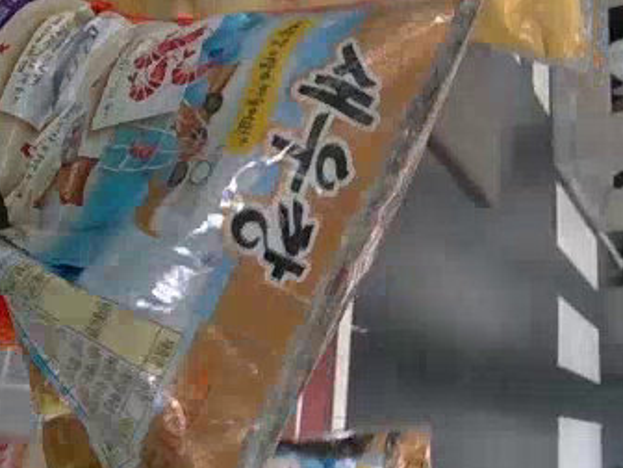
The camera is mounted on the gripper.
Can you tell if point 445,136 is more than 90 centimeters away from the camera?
yes
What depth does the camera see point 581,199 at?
629 centimeters
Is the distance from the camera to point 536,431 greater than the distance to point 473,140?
yes
